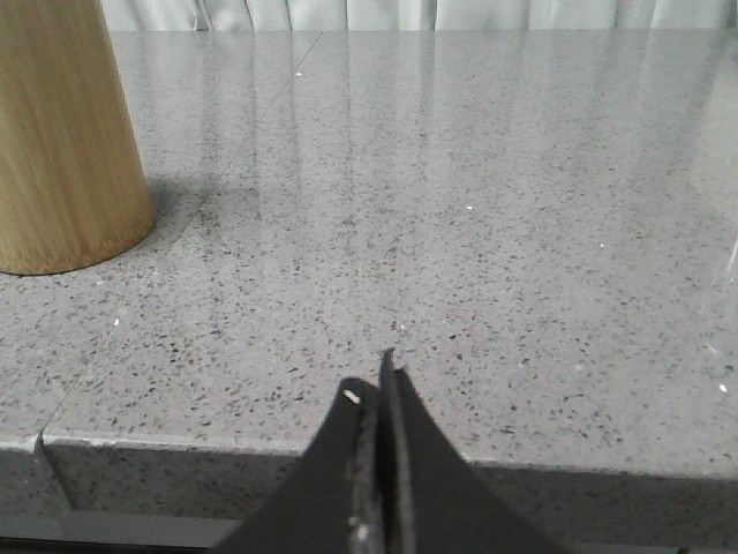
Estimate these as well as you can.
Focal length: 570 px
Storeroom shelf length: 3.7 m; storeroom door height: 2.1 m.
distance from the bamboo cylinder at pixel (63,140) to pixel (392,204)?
16.1 cm

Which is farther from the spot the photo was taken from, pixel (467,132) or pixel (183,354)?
pixel (467,132)

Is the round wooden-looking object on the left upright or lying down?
Upright

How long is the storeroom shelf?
3.7 m

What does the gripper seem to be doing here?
Possibly approaching an object on the counter

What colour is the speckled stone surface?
It is grey with darker and lighter specks.

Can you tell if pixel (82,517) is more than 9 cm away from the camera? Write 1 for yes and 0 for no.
1

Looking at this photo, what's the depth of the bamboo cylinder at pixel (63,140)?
23.7 cm

